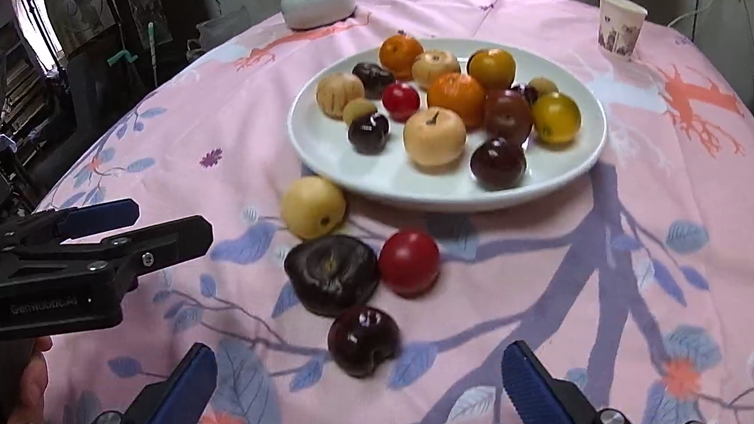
Check whether the width of the red tomato at pixel column 409, row 258 is under 70mm.
1: No
2: Yes
Answer: 2: Yes
How far off is the white oval plate from whoever took this picture?
1: 242mm
2: 39mm
3: 132mm
4: 72mm
Answer: 1: 242mm
distance from camera to the dark purple fruit at pixel column 364, row 336?
1: 91mm
2: 155mm
Answer: 2: 155mm
From the camera's point of view, is the red tomato at pixel column 409, row 258 or the glossy dark-red round plum at pixel column 367, row 134 farther away?
1: the glossy dark-red round plum
2: the red tomato
Answer: 1: the glossy dark-red round plum
From this photo, how wide is the dark purple fruit at pixel column 364, row 336?
1: 20mm
2: 32mm
Answer: 2: 32mm
Is the breadth of the glossy dark-red round plum at pixel column 367, row 134 smaller than 50mm?
1: No
2: Yes
Answer: 2: Yes
